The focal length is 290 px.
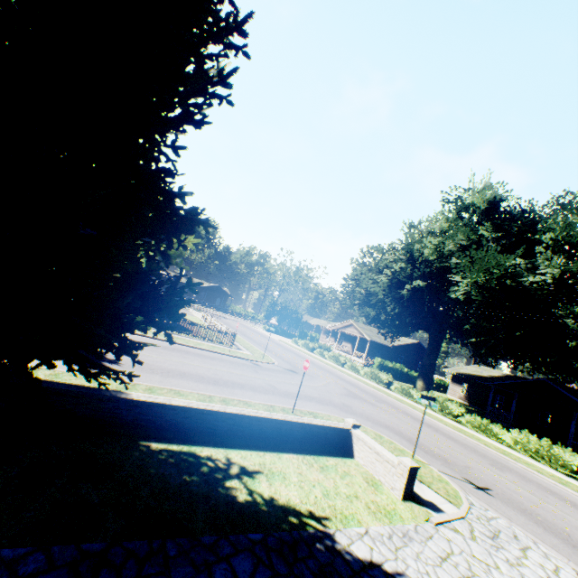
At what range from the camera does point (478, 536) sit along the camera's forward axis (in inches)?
287

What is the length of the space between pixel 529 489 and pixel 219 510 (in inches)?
555

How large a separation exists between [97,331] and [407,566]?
7.01 meters

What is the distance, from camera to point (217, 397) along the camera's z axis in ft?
36.3

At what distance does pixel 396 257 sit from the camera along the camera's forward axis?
30.0 meters

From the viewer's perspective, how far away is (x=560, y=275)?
71.4ft

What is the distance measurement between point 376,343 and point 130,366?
4396cm

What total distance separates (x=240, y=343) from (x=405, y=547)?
22.9 metres

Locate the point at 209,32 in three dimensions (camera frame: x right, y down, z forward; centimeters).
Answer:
(-175, -561, 633)

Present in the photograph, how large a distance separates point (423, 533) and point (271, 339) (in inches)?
1482

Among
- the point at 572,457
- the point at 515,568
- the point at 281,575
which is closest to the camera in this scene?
the point at 281,575

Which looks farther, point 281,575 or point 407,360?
point 407,360

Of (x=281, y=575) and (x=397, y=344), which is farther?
(x=397, y=344)

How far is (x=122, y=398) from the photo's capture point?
23.1 feet

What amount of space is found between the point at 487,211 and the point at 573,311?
79.5 feet

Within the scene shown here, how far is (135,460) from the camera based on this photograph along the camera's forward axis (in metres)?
6.10

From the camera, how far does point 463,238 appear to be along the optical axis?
28.6 meters

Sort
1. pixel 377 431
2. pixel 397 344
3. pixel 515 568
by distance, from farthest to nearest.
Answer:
pixel 397 344 > pixel 377 431 > pixel 515 568

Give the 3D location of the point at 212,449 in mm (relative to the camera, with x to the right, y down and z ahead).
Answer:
(-1982, 4162, 7504)

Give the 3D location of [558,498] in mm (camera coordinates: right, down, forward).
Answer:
(11478, 8940, 12305)

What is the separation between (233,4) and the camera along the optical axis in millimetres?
6020

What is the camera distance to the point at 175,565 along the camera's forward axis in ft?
13.5

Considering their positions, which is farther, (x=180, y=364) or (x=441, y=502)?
(x=180, y=364)
